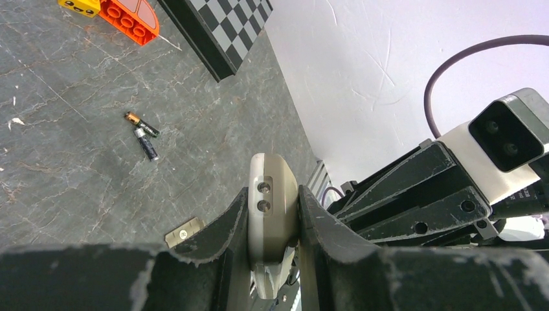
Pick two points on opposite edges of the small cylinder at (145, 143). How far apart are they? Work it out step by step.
Real span ≈ 4.0 cm
Edges: (137, 129), (155, 160)
Span in pixels = √((155 − 137)² + (160 − 129)²) = 36 px
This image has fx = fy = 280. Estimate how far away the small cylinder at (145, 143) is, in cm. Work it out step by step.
Depth = focal length × real span / span in pixels = 280 × 4.0 / 36 = 31.1 cm
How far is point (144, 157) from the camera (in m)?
0.327
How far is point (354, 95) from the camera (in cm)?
73.7
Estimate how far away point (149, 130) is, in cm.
33.1
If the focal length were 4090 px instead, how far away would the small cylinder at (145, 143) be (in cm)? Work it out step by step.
Depth = focal length × real span / span in pixels = 4090 × 4.0 / 36 = 454.4 cm
